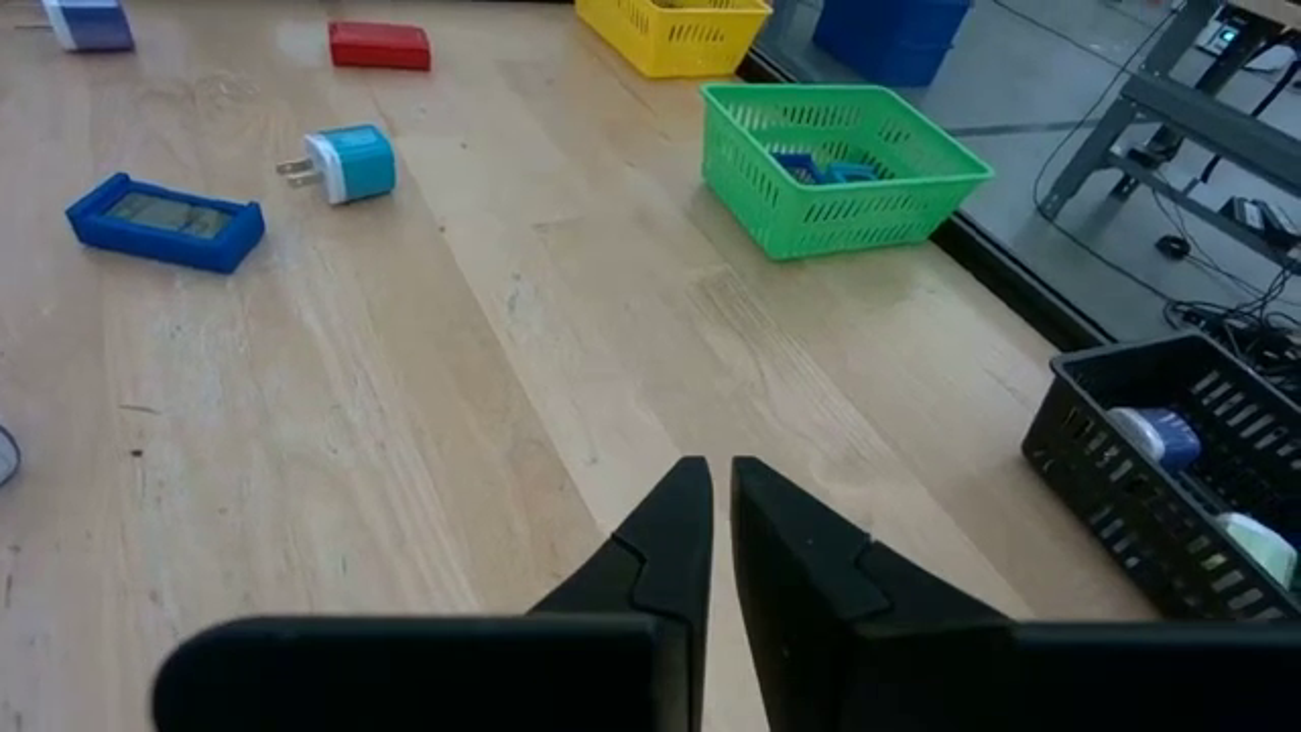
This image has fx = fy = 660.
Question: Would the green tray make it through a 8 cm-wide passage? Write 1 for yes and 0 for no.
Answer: 0

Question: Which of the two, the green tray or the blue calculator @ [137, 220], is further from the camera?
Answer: the green tray

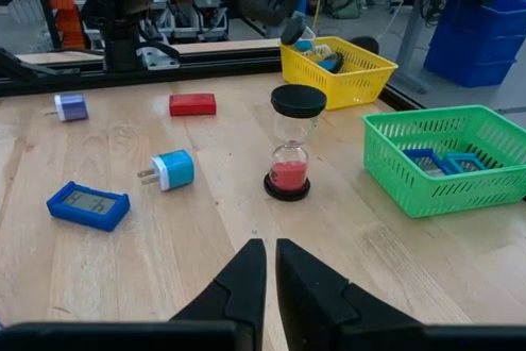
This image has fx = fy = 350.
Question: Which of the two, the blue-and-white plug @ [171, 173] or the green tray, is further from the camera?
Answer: the green tray

